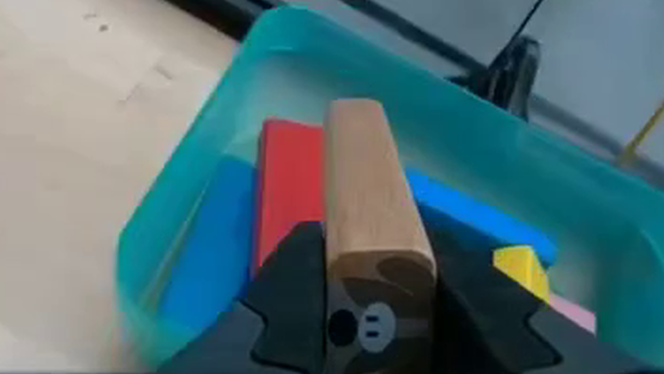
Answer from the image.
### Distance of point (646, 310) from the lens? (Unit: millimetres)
Roughly 246 millimetres from the viewpoint.

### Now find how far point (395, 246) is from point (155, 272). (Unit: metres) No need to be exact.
About 0.15 metres, straight-line.

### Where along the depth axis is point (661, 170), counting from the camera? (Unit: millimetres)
That's 1740 millimetres.

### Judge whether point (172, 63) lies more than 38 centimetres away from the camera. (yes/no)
no

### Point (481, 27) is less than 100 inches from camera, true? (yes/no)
yes

